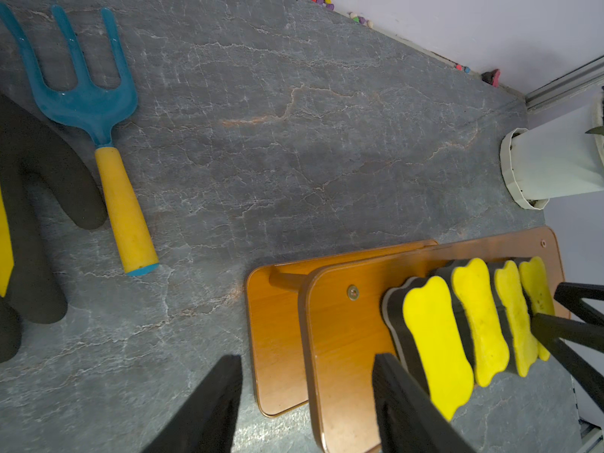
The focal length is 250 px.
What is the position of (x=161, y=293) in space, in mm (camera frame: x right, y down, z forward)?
(-125, 56, 228)

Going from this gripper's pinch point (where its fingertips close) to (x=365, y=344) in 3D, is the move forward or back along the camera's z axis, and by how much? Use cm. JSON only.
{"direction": "forward", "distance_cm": 4.8}

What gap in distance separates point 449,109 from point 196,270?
48.2 cm

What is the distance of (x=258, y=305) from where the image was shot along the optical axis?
0.255 meters

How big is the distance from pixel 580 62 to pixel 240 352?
836mm

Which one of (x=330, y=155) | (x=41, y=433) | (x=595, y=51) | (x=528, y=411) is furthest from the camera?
(x=595, y=51)

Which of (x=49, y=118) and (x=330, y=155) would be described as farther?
(x=330, y=155)

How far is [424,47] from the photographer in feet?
1.546

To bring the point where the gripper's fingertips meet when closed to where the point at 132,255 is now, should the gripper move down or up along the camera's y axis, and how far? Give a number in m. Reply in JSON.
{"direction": "up", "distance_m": 0.028}

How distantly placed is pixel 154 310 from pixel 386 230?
0.284m

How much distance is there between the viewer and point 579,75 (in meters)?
0.552

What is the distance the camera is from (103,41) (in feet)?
0.758

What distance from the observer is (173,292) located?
23.2 cm

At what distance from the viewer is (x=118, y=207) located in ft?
0.669

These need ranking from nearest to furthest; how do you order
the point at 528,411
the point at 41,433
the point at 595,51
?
1. the point at 41,433
2. the point at 528,411
3. the point at 595,51

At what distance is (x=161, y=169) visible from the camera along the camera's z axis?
9.45 inches

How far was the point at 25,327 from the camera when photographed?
0.188 m

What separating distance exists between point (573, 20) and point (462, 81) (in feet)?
0.615

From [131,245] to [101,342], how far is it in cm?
7.7

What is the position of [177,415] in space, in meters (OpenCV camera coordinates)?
(-0.034, 0.048, 0.069)

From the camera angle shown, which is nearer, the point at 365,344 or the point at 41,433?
the point at 365,344

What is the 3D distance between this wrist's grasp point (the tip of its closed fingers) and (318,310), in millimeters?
40

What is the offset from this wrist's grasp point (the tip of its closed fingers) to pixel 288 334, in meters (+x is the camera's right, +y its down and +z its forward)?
(-0.015, 0.055, 0.169)

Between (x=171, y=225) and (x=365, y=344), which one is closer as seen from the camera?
(x=365, y=344)

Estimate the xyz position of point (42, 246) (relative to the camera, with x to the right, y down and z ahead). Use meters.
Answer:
(-0.183, 0.013, 0.179)

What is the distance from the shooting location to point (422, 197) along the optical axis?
0.392m

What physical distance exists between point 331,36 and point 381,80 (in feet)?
0.314
